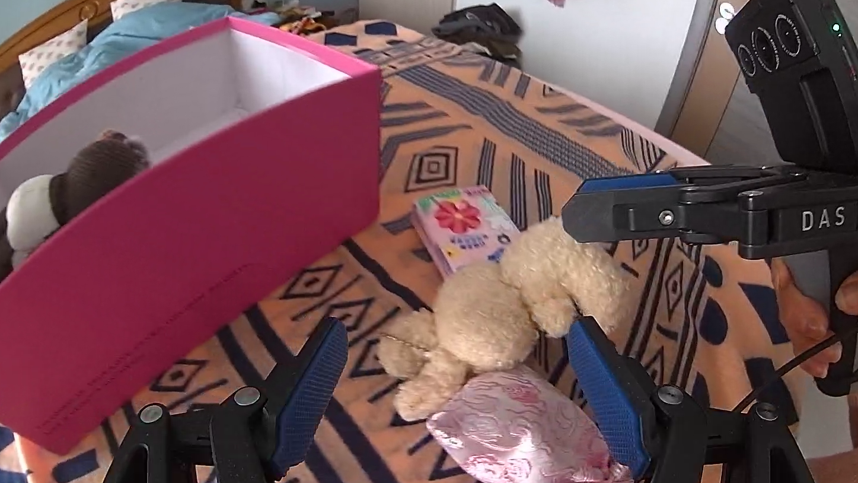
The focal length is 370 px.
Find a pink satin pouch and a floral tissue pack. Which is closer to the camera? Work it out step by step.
Pink satin pouch: at (516, 437), depth ≈ 11.2 cm
Floral tissue pack: at (465, 226), depth ≈ 21.2 cm
Comparison: 11.2 < 21.2
Closer: pink satin pouch
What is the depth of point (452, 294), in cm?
15.5
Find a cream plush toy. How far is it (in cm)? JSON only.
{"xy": [503, 301], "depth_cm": 14.3}
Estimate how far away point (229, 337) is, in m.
0.167
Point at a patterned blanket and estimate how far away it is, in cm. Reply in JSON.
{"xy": [516, 128], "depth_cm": 35.5}
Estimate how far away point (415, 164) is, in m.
0.289
